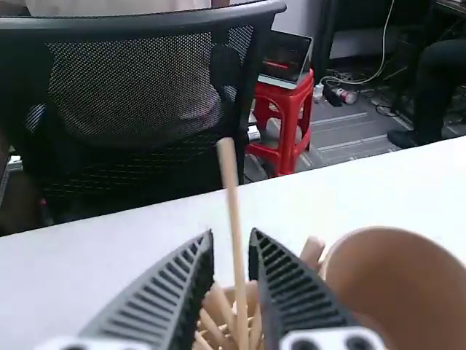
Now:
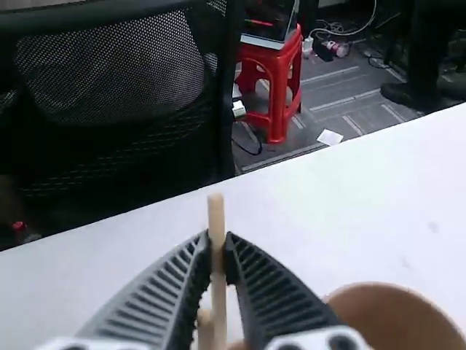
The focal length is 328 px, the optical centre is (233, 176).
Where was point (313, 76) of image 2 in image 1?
[322, 119]
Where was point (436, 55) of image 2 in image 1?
[441, 106]
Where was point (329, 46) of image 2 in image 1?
[338, 93]
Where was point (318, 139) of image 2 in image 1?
hidden
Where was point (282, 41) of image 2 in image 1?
[295, 82]
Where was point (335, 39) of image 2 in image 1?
[344, 87]
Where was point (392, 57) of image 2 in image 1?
[399, 107]
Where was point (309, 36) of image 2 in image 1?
[320, 82]
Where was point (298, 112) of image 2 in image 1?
[306, 150]
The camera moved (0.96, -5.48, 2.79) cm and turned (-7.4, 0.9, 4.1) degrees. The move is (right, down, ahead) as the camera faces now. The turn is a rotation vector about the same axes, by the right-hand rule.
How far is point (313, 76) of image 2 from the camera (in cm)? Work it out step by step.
Match in image 1: (322, 119)
Lens distortion: small
Without the rotation = (322, 119) rotated by (7.4, -0.9, -4.1) degrees = (313, 68)
Parallax in y = 68 - 76 = -8 px, too small to triangulate
Estimated depth: about 185.0 cm
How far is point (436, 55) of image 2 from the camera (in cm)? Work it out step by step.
Match in image 1: (441, 106)
Lens distortion: small
Without the rotation = (441, 106) rotated by (7.4, -0.9, -4.1) degrees = (435, 46)
Parallax in y = 46 - 55 = -9 px, too small to triangulate
Estimated depth: about 151.5 cm
